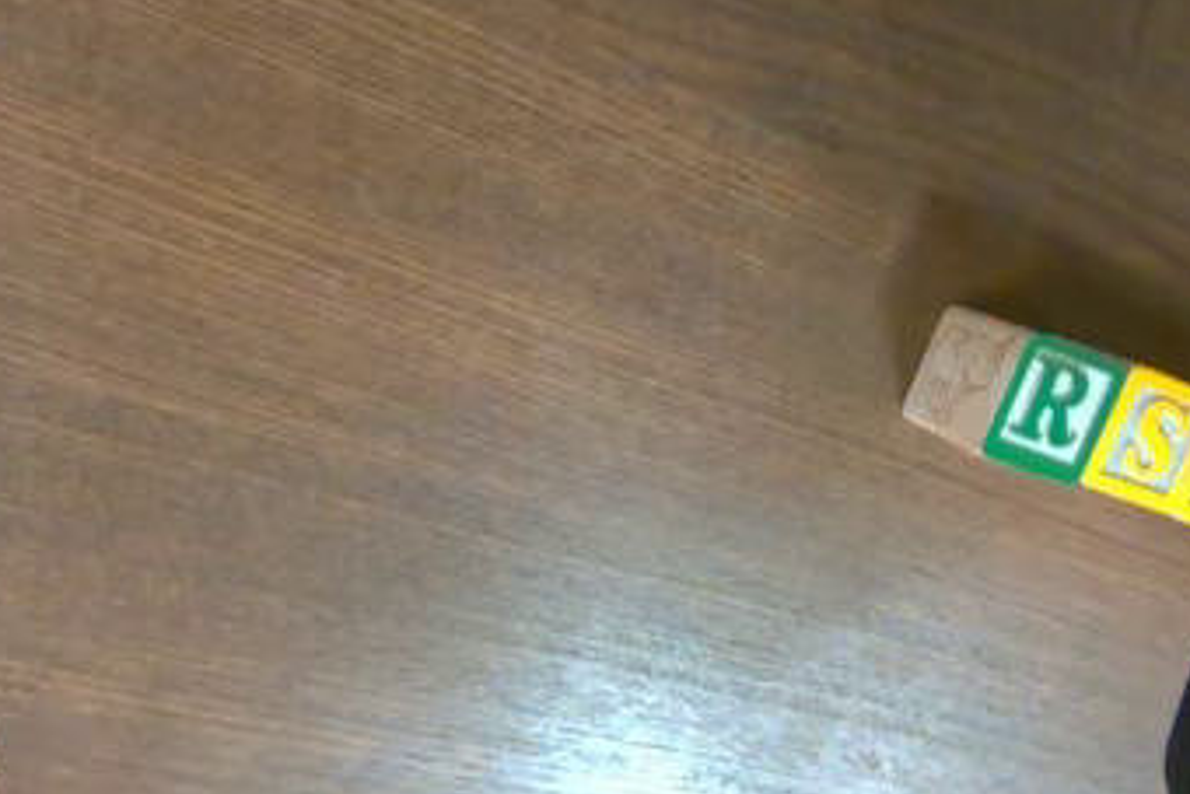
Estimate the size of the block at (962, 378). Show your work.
Real size ≈ 2.9 cm
Opposite edges: (939, 435), (988, 319)
Size in pixels = √((988 − 939)² + (435 − 319)²) = 126 px
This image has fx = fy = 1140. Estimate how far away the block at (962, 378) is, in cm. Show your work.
Distance from the camera = focal length × real size ÷ size in pixels = 1140 × 2.9 ÷ 126 = 26.2 cm
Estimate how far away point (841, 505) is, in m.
0.282
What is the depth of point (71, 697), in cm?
24.2
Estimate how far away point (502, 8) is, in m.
0.231
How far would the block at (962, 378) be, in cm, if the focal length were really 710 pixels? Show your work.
Distance from the camera = focal length × real size ÷ size in pixels = 710 × 2.9 ÷ 126 = 16.3 cm
